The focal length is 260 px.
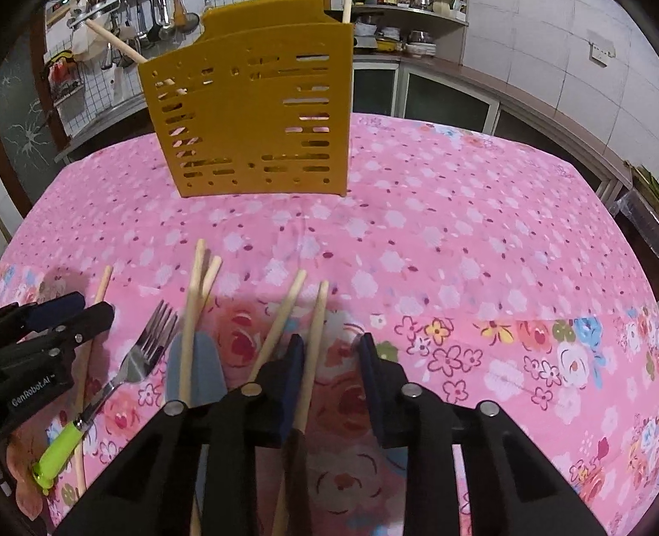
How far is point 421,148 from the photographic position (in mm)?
253

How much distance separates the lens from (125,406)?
9.6 centimetres

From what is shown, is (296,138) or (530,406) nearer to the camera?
(530,406)

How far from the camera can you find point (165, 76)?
0.116 metres

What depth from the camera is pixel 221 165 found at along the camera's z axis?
0.181 metres

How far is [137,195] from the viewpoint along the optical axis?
0.209 metres

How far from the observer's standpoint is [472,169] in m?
0.233

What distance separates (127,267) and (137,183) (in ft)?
0.438

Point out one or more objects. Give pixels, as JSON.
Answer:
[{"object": "green handle", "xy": [60, 449]}]

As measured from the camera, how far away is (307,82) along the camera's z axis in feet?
0.433

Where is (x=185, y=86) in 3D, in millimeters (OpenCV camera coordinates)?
(-98, -124, 126)

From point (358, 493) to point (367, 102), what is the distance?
132.4cm

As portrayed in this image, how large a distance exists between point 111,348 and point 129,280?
0.053 m

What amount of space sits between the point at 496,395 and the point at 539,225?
6.89 inches

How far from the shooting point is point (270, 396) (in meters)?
0.076

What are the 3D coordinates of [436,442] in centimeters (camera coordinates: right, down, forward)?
(2.8, 4.5, 5.3)

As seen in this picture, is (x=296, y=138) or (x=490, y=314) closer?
(x=490, y=314)
